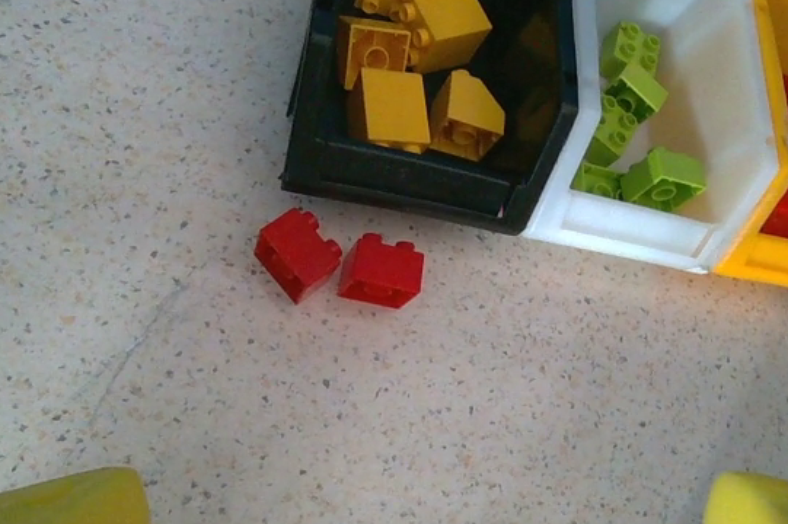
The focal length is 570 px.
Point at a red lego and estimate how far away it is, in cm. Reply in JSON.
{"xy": [292, 249], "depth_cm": 23.9}
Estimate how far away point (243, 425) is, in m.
0.243
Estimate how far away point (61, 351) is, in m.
0.227
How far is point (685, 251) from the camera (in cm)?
31.0
